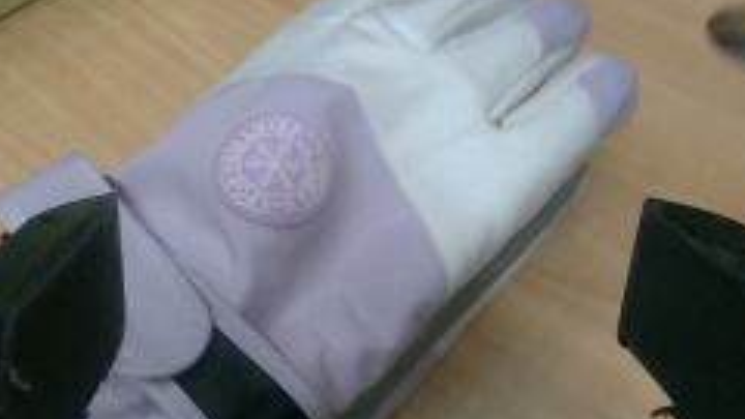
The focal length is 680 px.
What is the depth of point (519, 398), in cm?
20.7
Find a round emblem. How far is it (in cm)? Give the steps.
Position in the image: (271, 169)
Opposite edges: (219, 158), (328, 180)
Apparent size = √((328 − 219)² + (180 − 158)²) = 111 px
Actual size ≈ 2.8 cm
Distance = focal length × actual size / apparent size = 680 × 2.8 / 111 = 17.2 cm
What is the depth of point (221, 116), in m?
0.179
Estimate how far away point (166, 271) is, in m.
0.154
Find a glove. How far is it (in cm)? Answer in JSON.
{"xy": [346, 200], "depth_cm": 16.9}
